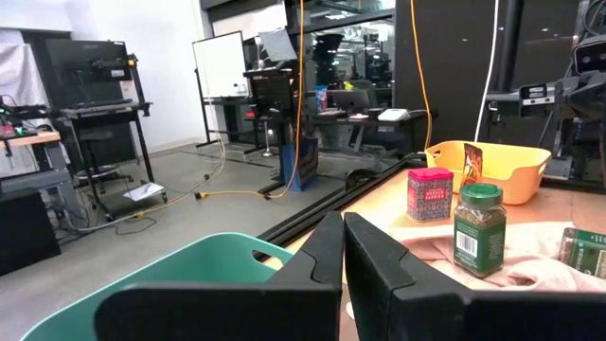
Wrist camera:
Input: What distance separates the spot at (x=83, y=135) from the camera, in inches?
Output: 119.8 inches from the camera.
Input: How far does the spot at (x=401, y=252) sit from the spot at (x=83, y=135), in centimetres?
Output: Estimated: 374.7 centimetres.
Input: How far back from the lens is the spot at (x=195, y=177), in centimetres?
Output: 395.9 centimetres, roughly.
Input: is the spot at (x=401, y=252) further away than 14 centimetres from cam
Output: No
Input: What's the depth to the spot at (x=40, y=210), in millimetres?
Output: 2181 millimetres, roughly.
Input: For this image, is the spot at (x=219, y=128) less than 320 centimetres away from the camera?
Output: No
